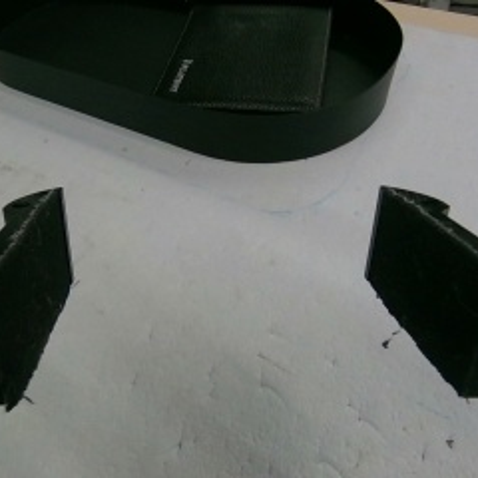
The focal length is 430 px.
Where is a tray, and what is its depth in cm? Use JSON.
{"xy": [241, 136], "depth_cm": 21.3}
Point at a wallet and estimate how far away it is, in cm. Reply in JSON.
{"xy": [255, 54], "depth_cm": 25.7}
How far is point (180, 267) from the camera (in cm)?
18.7
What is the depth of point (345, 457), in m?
0.136
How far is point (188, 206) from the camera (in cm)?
21.0
